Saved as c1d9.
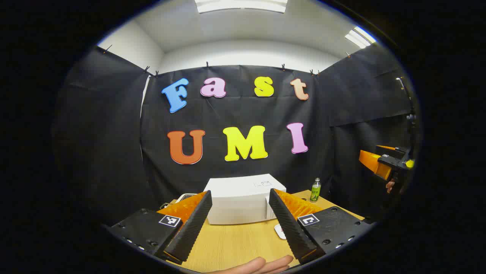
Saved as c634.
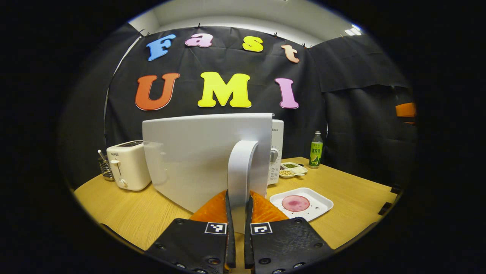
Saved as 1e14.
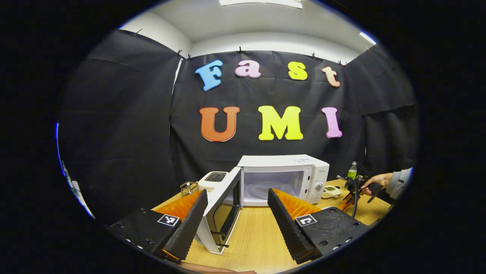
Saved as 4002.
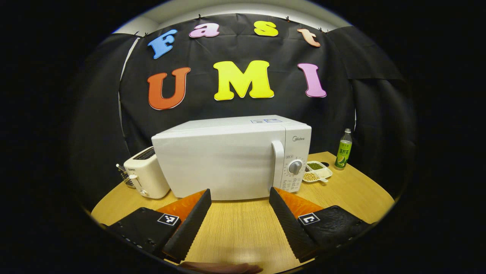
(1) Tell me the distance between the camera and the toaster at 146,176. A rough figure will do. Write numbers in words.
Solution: twenty-seven centimetres
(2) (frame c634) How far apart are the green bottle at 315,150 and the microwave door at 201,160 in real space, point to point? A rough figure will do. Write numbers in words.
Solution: fifty-two centimetres
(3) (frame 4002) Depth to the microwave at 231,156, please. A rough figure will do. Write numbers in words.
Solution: twenty-seven centimetres
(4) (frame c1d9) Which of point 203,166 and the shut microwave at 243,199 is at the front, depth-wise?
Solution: the shut microwave at 243,199
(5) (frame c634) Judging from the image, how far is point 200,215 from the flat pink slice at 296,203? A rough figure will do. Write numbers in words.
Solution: twenty-eight centimetres
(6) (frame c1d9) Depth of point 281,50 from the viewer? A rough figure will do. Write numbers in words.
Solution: one hundred seven centimetres
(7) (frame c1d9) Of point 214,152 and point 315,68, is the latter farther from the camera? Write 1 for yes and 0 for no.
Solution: 1
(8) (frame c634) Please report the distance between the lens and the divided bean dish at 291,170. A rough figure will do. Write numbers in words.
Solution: forty-eight centimetres
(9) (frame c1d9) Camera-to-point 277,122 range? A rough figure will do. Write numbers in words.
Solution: ninety-seven centimetres
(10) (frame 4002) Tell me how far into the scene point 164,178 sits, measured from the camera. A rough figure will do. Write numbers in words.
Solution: thirty-five centimetres
